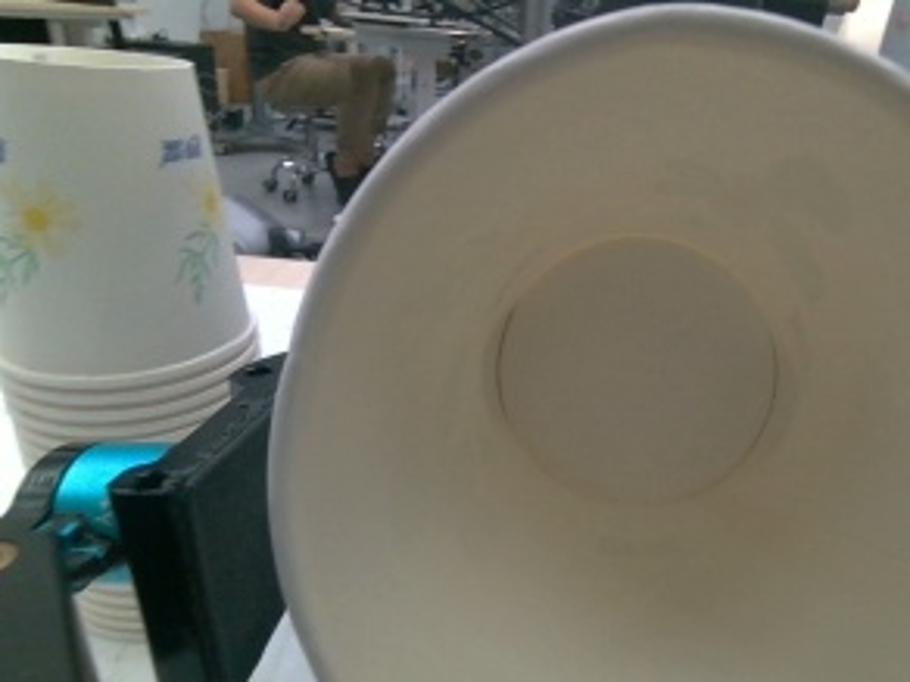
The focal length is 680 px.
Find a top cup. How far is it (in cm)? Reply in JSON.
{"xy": [104, 244], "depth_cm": 17.6}
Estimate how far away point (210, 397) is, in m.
0.20
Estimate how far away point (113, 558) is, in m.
0.06
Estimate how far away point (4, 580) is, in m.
0.05
